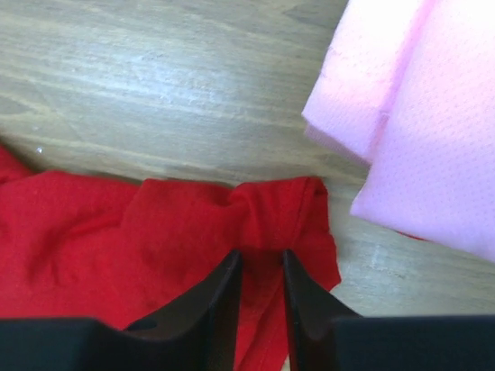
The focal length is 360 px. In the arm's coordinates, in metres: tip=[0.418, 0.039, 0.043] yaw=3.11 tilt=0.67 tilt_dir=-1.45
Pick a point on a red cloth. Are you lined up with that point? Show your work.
Red cloth: pixel (106, 249)
Where the gripper would land if lowered straight down: (262, 253)
Gap right in the image ≈ -0.072 m
Gap up in the image ≈ 0.000 m
Image right, in the arm's axes = (cos(yaw), sin(yaw)) = (cos(3.11), sin(3.11)) = (-1.000, 0.032)
Image up, in the arm's axes = (-sin(yaw), cos(yaw)) = (-0.032, -1.000)
Move = gap right × image right + gap up × image up = -0.072 × (-1.000, 0.032) + 0.000 × (-0.032, -1.000) = (0.072, -0.002) m
Target = tip + move = (0.418, 0.039) + (0.072, -0.002) = (0.490, 0.037) m
Distance to move = √(0.072² + (-0.002)²) = 0.072 m
Lined up (within 0.02 m)? 0.072 ≥ 0.02, so no
